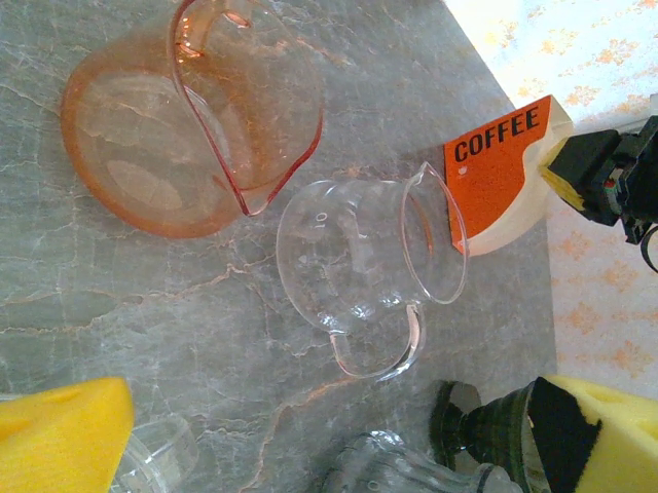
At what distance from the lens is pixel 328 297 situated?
0.858 feet

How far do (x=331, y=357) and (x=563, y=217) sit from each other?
716mm

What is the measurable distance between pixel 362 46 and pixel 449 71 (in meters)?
0.203

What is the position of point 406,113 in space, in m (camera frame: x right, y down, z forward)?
(0.088, -0.143, 0.430)

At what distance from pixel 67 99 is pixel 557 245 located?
33.41 inches

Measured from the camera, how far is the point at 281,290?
0.268 metres

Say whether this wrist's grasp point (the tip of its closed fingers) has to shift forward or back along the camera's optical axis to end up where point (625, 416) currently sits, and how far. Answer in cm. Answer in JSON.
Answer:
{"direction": "back", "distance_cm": 2.4}

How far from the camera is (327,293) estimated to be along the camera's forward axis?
0.259 meters

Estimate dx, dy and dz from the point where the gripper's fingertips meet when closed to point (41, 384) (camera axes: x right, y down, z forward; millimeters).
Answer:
(-119, 22, 73)

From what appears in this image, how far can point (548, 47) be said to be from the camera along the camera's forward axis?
0.620 m

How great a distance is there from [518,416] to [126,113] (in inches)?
13.93

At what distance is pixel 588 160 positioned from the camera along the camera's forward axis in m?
0.344

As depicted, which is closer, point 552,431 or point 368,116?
point 552,431

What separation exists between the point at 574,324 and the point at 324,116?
2.166ft

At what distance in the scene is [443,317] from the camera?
0.420m

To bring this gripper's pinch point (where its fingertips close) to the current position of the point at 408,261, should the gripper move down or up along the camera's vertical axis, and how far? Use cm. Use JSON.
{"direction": "up", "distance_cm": 2.8}

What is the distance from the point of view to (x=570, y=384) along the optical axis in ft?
0.270

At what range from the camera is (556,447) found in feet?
0.275

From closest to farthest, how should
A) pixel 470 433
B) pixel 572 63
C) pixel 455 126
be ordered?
1. pixel 470 433
2. pixel 455 126
3. pixel 572 63

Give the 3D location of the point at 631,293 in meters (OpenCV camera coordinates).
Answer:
(0.531, 0.079, 0.691)

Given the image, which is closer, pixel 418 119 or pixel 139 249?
pixel 139 249

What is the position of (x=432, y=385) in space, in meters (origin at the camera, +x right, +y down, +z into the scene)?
(0.104, 0.132, 0.385)

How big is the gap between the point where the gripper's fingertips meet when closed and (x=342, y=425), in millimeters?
218

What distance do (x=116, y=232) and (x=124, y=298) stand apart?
1.28 inches

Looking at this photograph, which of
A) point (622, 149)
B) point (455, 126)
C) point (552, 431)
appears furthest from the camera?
point (455, 126)

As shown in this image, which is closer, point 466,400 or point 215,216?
point 215,216

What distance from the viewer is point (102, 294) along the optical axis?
18.9 centimetres
